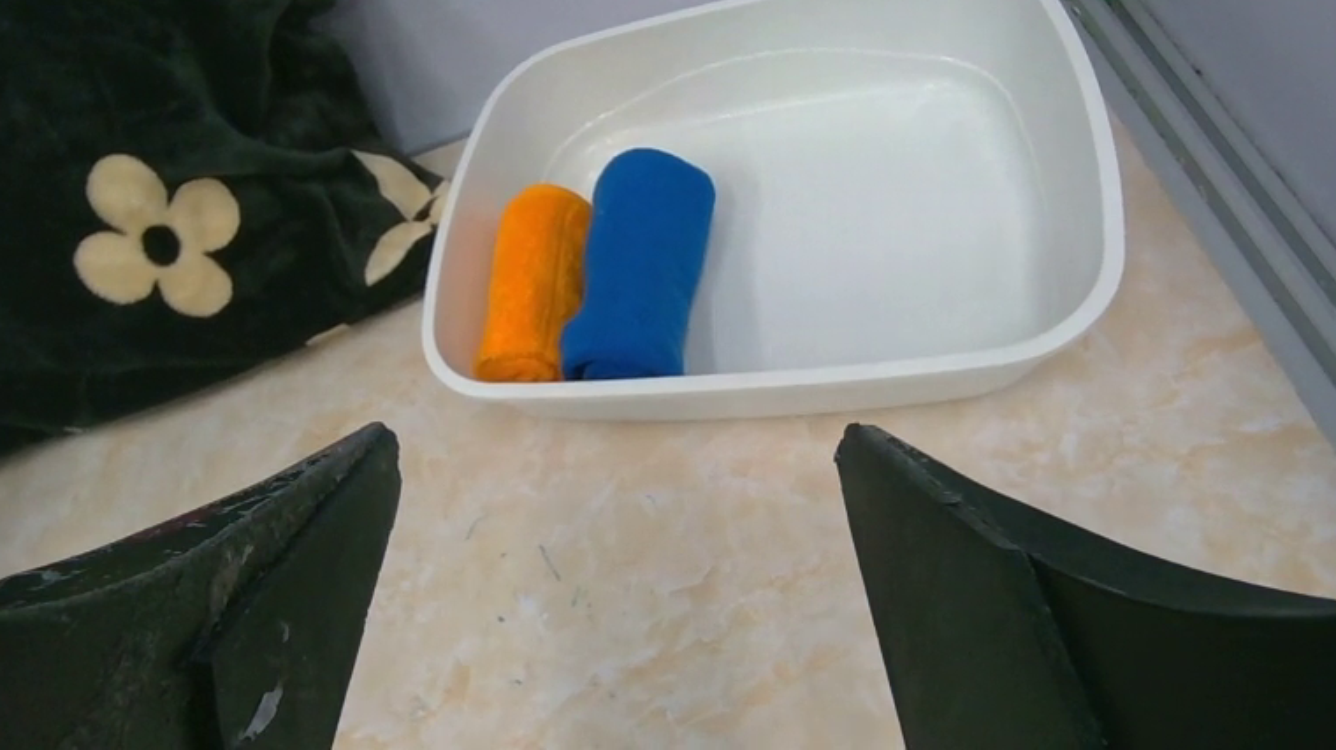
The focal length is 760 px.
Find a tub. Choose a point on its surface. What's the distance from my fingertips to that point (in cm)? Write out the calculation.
Where the fingertips would meet: pixel (625, 438), depth ≈ 14.9 cm
Tub: pixel (1096, 171), depth ≈ 34.9 cm
Forward = object depth − fingertip depth = 34.9 − 14.9 = 20.0 cm
Right of the fingertips ≈ 21.3 cm
Down from the fingertips ≈ -9.6 cm
Total distance = √(forward² + right² + down²) = √(20.0² + 21.3² + (-9.6)²) = 30.8 cm
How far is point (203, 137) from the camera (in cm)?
45.8
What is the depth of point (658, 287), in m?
0.42
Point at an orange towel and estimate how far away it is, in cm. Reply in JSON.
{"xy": [533, 280], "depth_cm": 44.4}
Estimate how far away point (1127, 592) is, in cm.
6.8
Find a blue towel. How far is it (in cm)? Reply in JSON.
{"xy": [642, 264], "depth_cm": 42.4}
